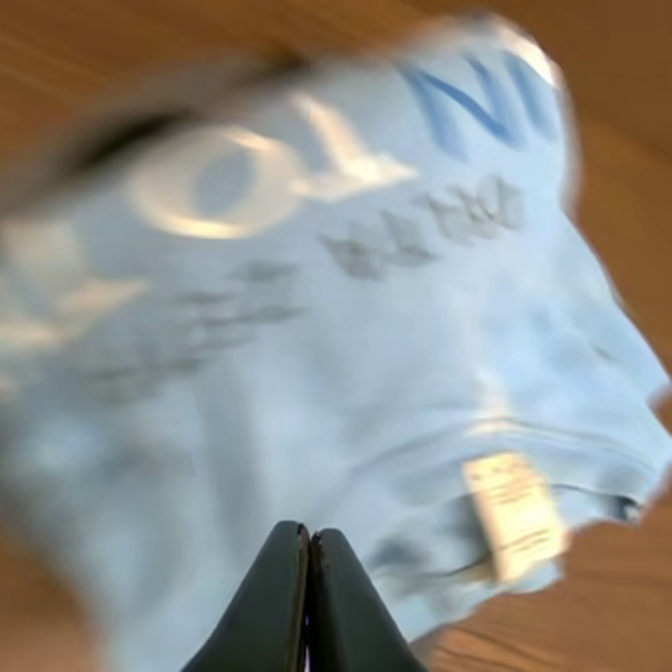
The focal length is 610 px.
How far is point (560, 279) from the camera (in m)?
0.239
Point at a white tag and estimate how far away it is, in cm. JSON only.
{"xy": [510, 491], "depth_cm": 19.0}
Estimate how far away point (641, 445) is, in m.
0.238
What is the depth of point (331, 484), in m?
0.203
